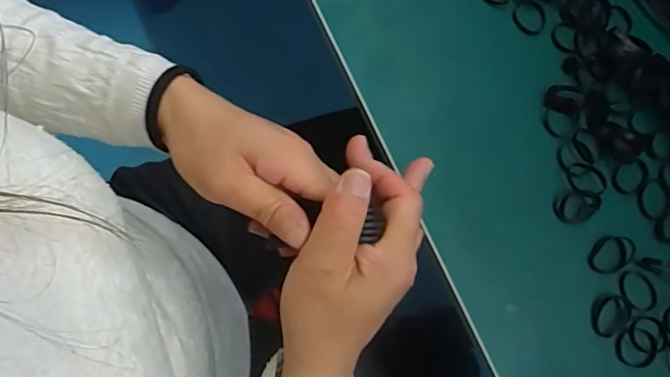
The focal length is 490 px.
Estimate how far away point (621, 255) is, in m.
0.34
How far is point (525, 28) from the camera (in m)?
0.38
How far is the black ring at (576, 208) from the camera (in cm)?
35.0
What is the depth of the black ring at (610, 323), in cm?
33.7
